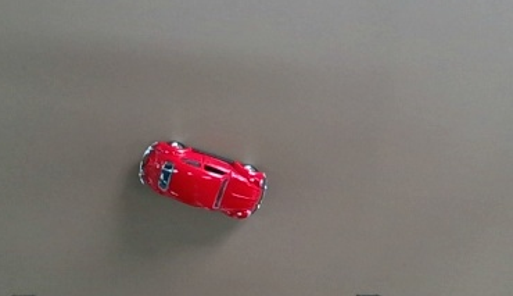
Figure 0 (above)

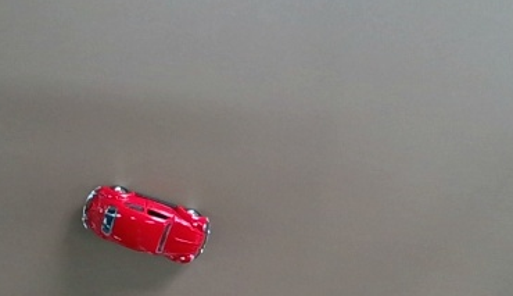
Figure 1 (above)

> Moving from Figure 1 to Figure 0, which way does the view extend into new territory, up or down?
Down.
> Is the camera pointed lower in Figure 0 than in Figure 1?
Yes.
